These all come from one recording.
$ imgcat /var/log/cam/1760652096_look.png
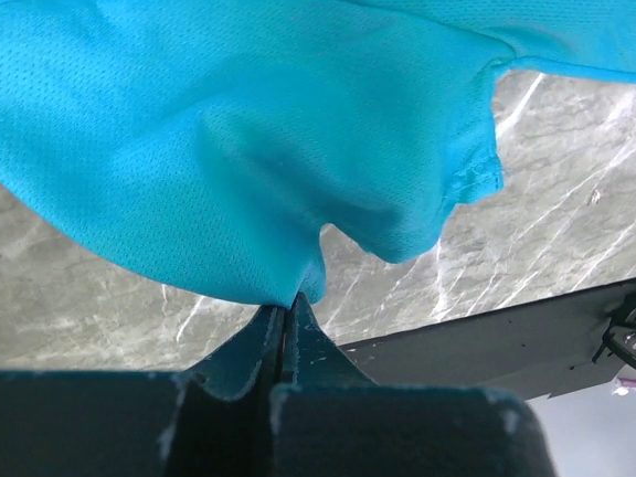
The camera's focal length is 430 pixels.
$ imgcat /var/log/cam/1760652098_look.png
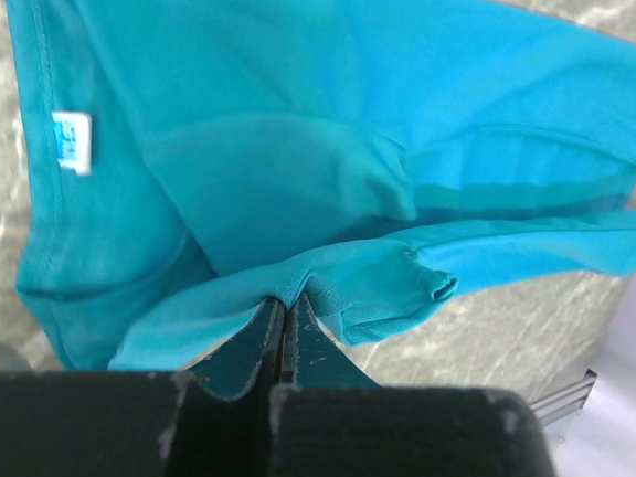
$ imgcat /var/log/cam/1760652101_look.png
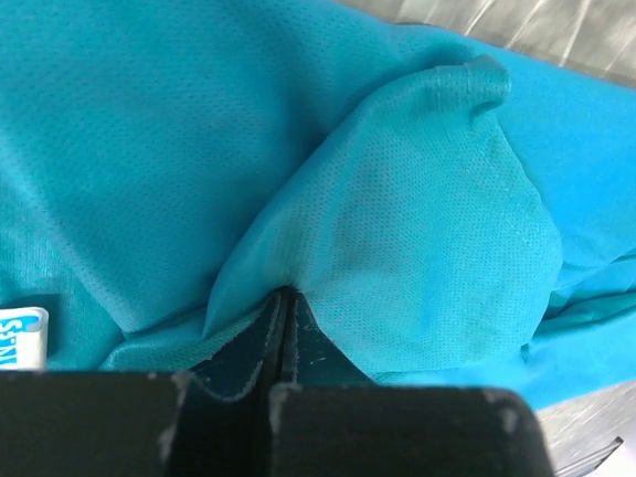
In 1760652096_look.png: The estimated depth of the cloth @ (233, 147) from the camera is 12.9cm.
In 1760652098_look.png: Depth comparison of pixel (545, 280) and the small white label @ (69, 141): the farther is pixel (545, 280).
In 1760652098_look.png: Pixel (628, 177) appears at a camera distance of 48.2cm.
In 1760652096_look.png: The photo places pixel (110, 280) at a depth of 16.5cm.
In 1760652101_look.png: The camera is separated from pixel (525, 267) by 16.7cm.
